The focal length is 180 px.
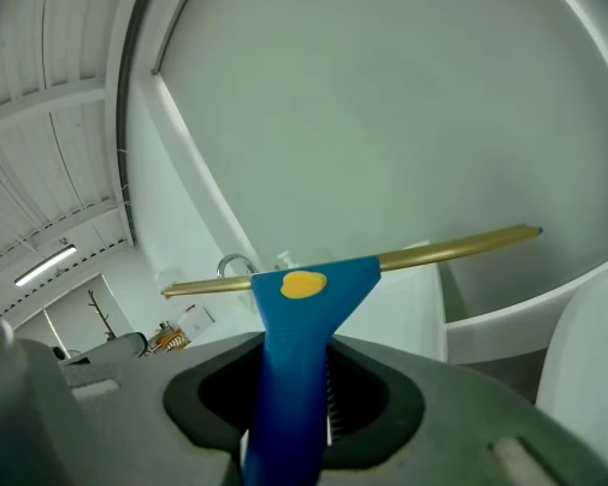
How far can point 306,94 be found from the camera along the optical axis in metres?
0.459

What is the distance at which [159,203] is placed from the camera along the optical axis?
112.1 centimetres

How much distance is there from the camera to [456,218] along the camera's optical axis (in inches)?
15.16

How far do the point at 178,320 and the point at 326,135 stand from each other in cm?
187.2

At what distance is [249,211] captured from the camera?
0.802m

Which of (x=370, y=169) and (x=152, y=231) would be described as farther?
(x=152, y=231)

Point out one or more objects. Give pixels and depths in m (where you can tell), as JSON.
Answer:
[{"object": "blade", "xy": [447, 248]}, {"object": "blue handle", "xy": [293, 350], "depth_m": 0.086}]

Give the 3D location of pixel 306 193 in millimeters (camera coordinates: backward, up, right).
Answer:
(-605, 170, 8)

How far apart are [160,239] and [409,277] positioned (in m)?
2.009

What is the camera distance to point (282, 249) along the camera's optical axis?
0.785m

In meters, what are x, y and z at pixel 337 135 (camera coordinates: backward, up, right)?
(-0.471, 0.306, 0.096)

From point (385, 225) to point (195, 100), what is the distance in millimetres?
1061

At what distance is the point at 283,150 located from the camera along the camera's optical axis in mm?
583

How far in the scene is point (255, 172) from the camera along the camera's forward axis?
0.691 metres

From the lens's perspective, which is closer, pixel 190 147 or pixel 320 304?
pixel 320 304

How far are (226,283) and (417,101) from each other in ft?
1.755

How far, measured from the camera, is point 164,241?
1429 mm

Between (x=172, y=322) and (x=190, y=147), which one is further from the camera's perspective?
(x=172, y=322)
